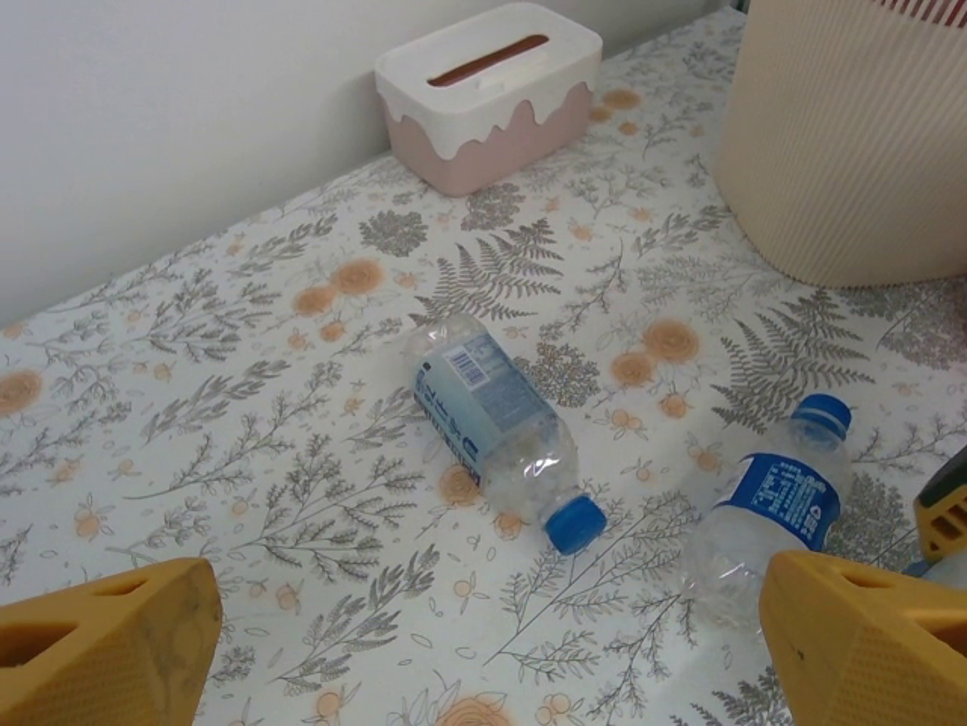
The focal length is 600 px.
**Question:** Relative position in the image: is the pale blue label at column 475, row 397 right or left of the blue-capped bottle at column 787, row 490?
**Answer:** left

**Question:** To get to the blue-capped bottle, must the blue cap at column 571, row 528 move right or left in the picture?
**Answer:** right

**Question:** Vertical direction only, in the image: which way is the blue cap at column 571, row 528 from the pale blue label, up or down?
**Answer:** down

